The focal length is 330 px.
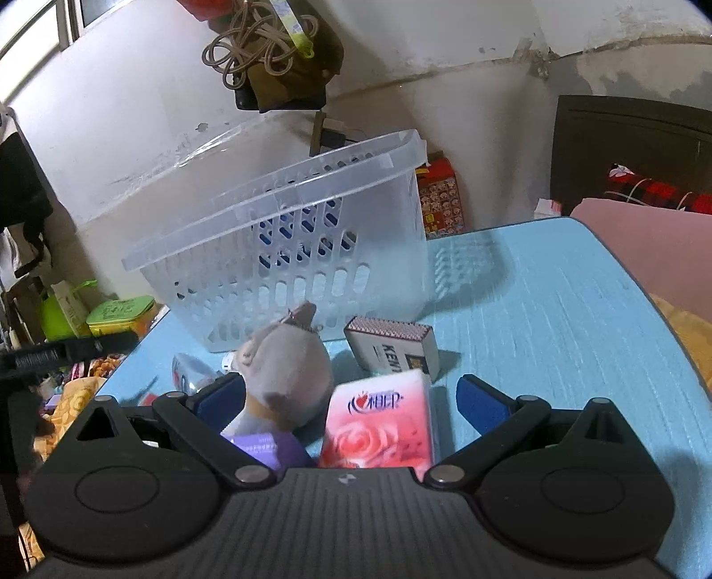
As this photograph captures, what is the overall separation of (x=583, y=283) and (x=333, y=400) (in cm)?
20.8

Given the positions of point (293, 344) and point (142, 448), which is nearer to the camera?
point (142, 448)

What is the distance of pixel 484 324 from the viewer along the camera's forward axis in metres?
0.22

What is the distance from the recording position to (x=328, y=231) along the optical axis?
204 millimetres

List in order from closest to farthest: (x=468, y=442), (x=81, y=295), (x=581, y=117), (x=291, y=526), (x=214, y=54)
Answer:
(x=291, y=526)
(x=468, y=442)
(x=214, y=54)
(x=581, y=117)
(x=81, y=295)

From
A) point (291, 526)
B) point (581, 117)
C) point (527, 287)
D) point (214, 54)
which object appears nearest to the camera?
point (291, 526)

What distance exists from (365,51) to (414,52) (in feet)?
0.49

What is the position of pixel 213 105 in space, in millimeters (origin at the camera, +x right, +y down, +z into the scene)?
(-415, -580, 805)

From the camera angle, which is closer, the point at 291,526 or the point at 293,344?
the point at 291,526

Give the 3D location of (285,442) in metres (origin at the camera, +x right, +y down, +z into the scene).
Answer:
(-0.032, 0.067, 0.145)

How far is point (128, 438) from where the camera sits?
5.8 cm

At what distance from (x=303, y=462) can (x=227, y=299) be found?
16.4cm

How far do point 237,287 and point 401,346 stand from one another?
0.14 meters

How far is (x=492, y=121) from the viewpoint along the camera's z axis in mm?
902

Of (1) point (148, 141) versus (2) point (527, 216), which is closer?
(1) point (148, 141)

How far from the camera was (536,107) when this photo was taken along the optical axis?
0.87m

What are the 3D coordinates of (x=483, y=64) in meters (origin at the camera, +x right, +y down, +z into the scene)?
(0.419, -0.758, 0.808)

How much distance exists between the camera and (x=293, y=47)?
554mm

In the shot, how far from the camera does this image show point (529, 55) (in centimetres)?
78.3

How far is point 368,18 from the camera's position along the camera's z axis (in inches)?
28.62

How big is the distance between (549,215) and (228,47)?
41.06 inches

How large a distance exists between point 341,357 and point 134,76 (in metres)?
1.11

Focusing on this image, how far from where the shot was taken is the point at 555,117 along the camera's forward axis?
887 millimetres
